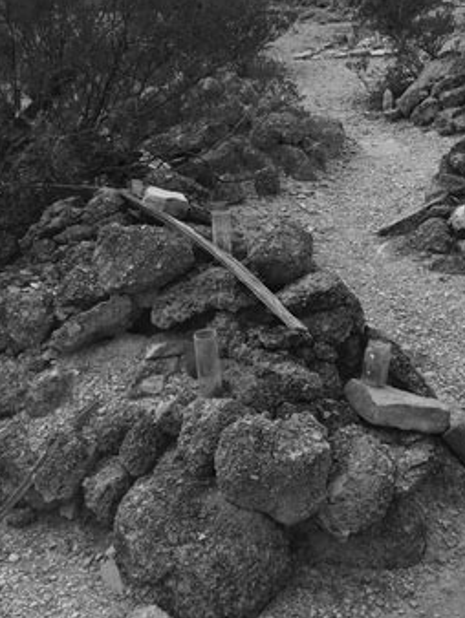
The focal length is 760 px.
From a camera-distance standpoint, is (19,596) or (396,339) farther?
(396,339)

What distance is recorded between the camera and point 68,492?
4.43 m

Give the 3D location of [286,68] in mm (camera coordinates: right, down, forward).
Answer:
(1198, -5351, 16474)

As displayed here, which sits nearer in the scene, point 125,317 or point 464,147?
point 125,317

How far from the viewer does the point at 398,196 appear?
9.83m

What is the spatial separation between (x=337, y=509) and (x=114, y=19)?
20.5 ft

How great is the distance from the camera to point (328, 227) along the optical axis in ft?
28.8

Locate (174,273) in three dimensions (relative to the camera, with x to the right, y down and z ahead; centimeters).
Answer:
(-40, -25, 533)

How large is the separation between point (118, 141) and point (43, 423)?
3996 mm

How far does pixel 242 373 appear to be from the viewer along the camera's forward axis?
4.61 meters

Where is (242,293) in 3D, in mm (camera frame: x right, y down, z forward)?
(71, -107, 5053)

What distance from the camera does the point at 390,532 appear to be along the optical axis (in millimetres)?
3942

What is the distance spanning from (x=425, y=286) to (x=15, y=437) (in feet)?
13.5

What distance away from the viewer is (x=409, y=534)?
394cm

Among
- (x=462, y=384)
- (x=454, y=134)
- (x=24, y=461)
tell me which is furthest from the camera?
(x=454, y=134)

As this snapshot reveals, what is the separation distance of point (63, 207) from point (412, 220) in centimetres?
388

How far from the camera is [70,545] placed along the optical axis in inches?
170

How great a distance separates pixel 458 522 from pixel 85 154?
5.19 m

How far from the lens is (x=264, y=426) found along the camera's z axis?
3.90 meters

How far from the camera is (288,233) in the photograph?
17.5ft

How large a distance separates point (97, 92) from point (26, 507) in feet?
16.3

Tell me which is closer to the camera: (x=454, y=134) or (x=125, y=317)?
(x=125, y=317)

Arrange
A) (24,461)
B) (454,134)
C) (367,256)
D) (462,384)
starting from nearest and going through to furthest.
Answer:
(24,461) < (462,384) < (367,256) < (454,134)
